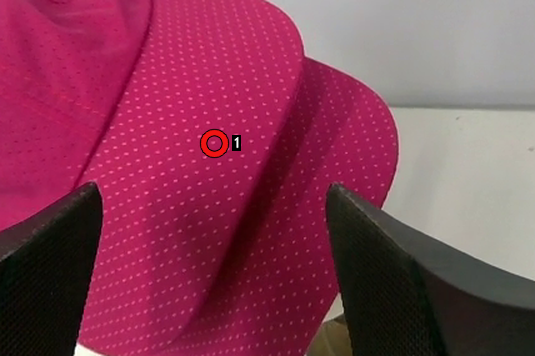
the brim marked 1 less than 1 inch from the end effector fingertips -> no
